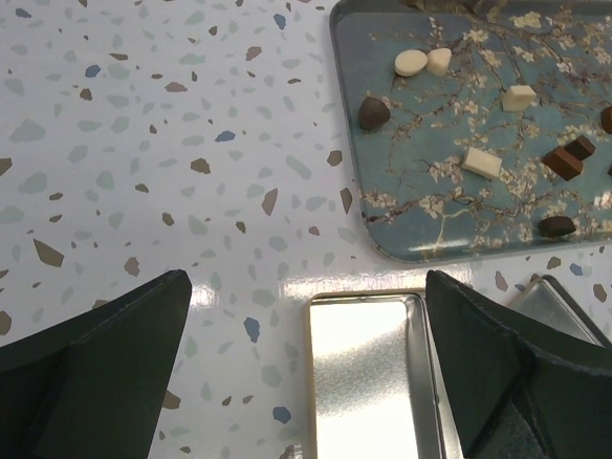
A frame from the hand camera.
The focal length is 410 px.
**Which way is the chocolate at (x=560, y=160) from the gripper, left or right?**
Confirmed: right.

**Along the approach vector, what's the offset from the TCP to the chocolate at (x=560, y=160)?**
0.244 metres ahead.

